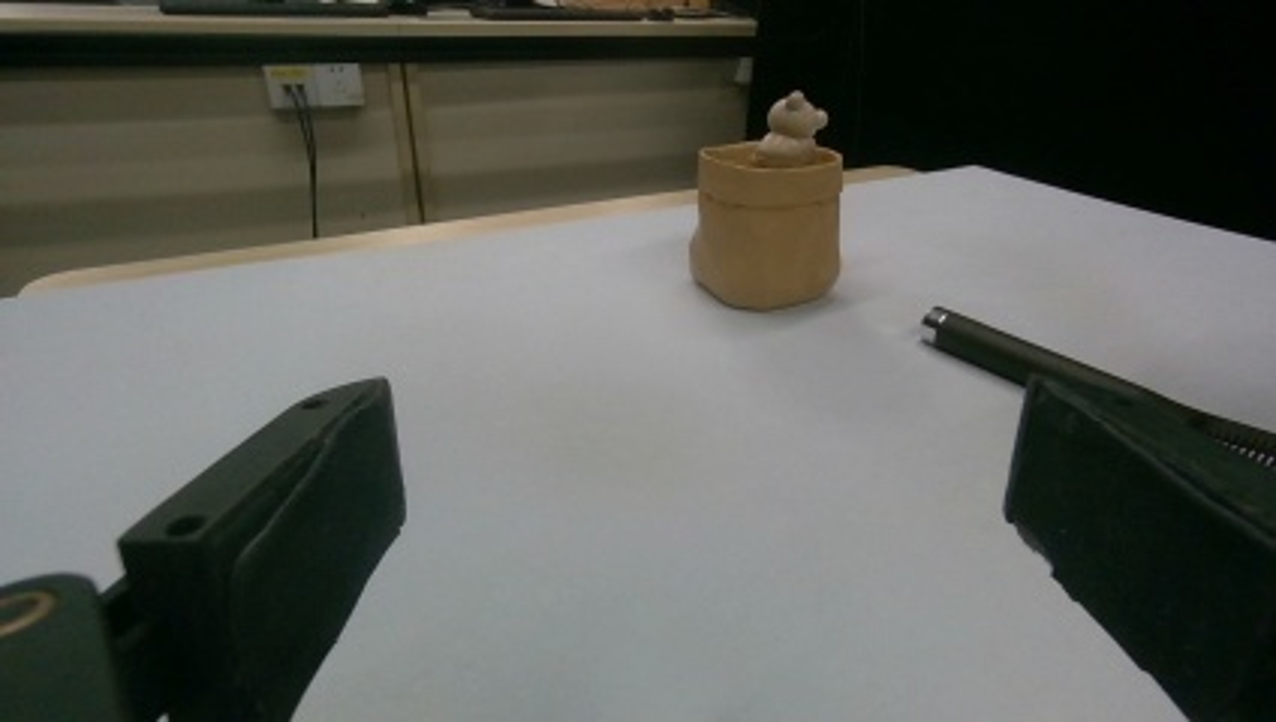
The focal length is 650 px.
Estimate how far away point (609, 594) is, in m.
0.19
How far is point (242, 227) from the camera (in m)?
1.34
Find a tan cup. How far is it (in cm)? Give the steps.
Pixel: (762, 245)
Endpoints: (762, 309), (767, 170)
Size in pixels = sqrt((767 - 762)**2 + (309 - 170)**2) = 139 px
Real size ~ 7.2 cm
Depth = focal length * real size / size in pixels = 650 * 7.2 / 139 = 33.7 cm
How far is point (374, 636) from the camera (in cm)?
17.2
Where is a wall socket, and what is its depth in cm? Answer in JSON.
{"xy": [329, 82], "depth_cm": 128.3}
